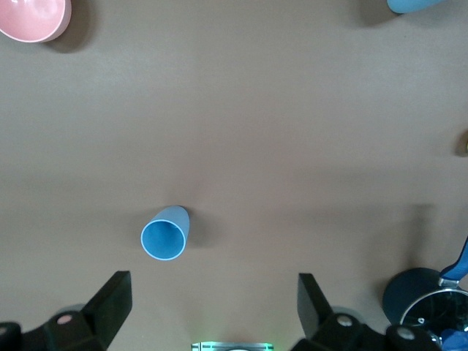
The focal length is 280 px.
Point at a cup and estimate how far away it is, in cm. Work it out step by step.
Pixel: (164, 235)
Edges: (149, 254), (188, 214)
Size in the image = √((188 - 149)² + (254 - 214)²) = 56 px
True size ≈ 10.6 cm
Depth = focal length × true size / size in the image = 280 × 10.6 / 56 = 53.0 cm
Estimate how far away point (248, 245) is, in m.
0.608
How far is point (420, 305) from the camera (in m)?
0.567
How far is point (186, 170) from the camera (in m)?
0.569
